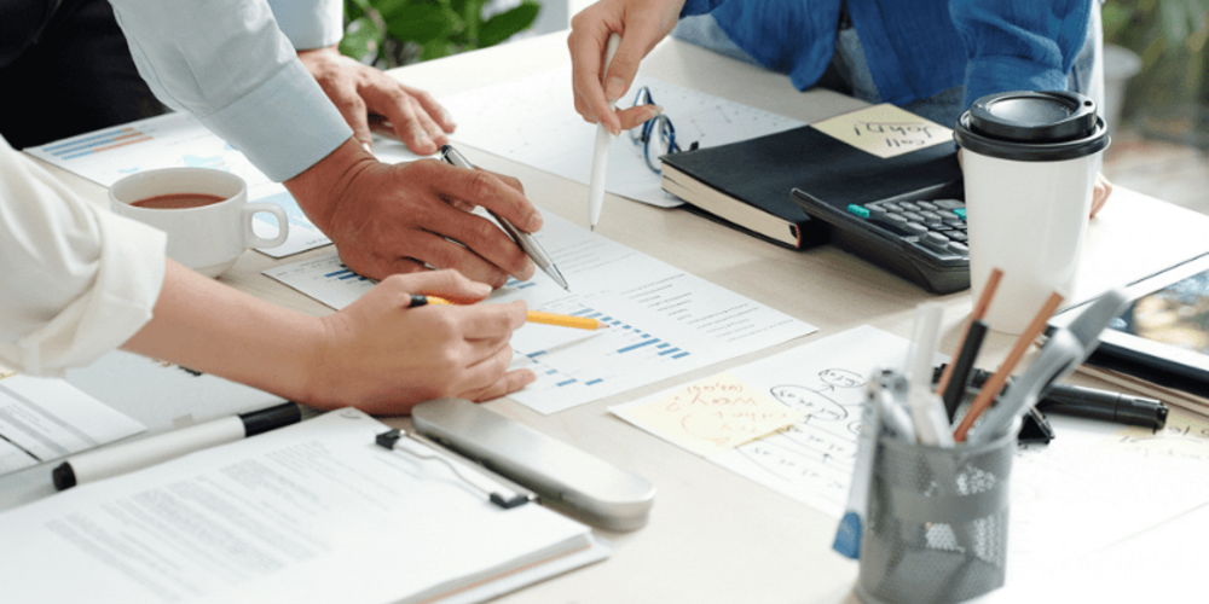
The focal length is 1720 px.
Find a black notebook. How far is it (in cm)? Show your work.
Location: (813, 168)
Edge pixels: (665, 190), (955, 146)
Size in the image = sqrt((955 - 665)**2 + (190 - 146)**2) = 293 px
Actual size ~ 19.3 cm
Depth = focal length * actual size / size in the image = 1720 * 19.3 / 293 = 113.3 cm
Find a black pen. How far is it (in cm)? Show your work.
Location: (172, 446)
Edge pixels: (53, 477), (300, 410)
Size in the image = sqrt((300 - 53)**2 + (477 - 410)**2) = 256 px
Actual size ~ 12.0 cm
Depth = focal length * actual size / size in the image = 1720 * 12.0 / 256 = 80.6 cm
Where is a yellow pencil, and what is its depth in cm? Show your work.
Location: (532, 315)
Edge pixels: (411, 298), (607, 325)
Size in the image = sqrt((607 - 411)**2 + (325 - 298)**2) = 198 px
Actual size ~ 10.8 cm
Depth = focal length * actual size / size in the image = 1720 * 10.8 / 198 = 93.8 cm
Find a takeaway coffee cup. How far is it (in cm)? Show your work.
Location: (1028, 196)
Edge pixels: (1016, 331), (1037, 92)
Size in the image = sqrt((1037 - 1016)**2 + (331 - 92)**2) = 240 px
Actual size ~ 12.7 cm
Depth = focal length * actual size / size in the image = 1720 * 12.7 / 240 = 91.0 cm
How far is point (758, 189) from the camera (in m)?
1.109
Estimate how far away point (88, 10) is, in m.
1.481
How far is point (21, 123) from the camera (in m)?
1.517
